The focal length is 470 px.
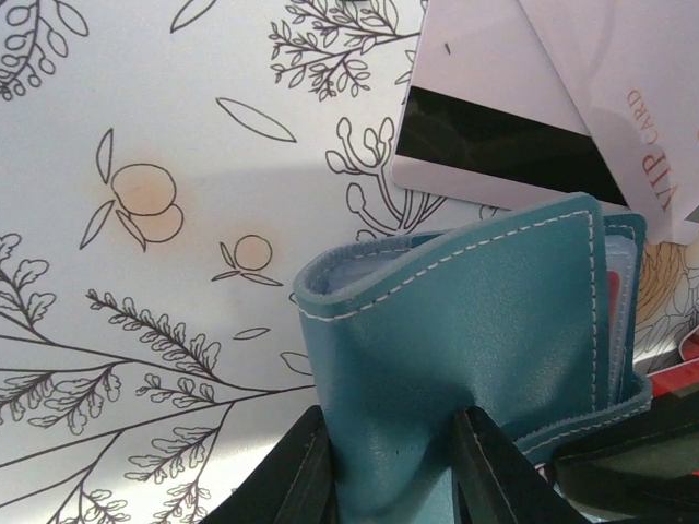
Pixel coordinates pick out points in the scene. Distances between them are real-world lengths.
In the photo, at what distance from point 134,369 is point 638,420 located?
9.6cm

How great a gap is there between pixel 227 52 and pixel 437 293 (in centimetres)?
5.1

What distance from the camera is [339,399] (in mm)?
77

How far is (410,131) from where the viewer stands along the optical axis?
0.287 ft

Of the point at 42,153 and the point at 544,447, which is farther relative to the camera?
the point at 544,447

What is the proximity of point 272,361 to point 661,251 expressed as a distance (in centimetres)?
9.8

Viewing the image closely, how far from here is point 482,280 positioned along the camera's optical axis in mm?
80

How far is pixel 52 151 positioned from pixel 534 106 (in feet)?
0.279

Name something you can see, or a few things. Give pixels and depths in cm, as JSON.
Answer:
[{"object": "pale VIP card", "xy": [678, 98], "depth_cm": 9.9}]

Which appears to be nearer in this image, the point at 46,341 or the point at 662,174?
the point at 46,341

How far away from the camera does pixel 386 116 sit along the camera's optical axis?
8.6 centimetres

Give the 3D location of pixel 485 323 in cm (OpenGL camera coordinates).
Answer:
(2.4, -1.1, -8.3)

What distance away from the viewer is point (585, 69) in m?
0.092

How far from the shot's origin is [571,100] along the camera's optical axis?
93 mm

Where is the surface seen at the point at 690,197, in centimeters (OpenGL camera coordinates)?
(8.4, 1.6, -10.9)

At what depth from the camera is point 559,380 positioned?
94 millimetres

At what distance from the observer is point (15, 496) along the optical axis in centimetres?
9.0
